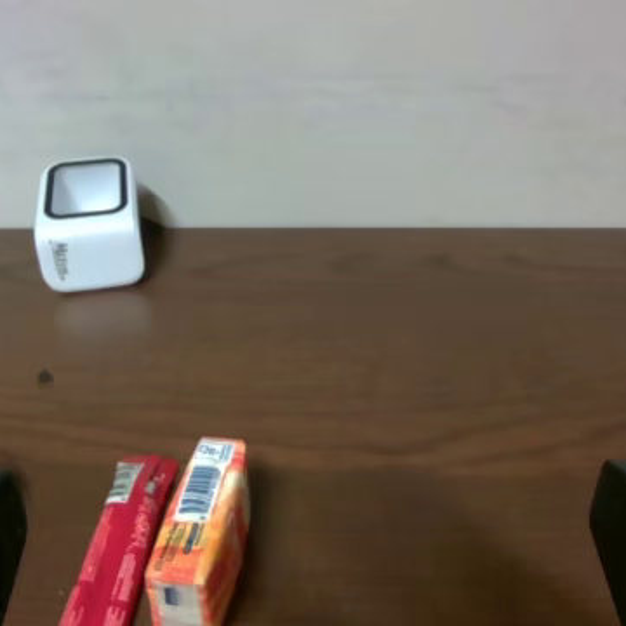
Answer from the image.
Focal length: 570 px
To get the red stick packet at (x=105, y=593) over to the orange carton at (x=202, y=536), would it have to go right or left in the image? Answer: right
Does the gripper undershoot the orange carton at (x=202, y=536) with its fingertips when it advances 0.21 metres in its pointing direction? Answer yes or no. Answer: no
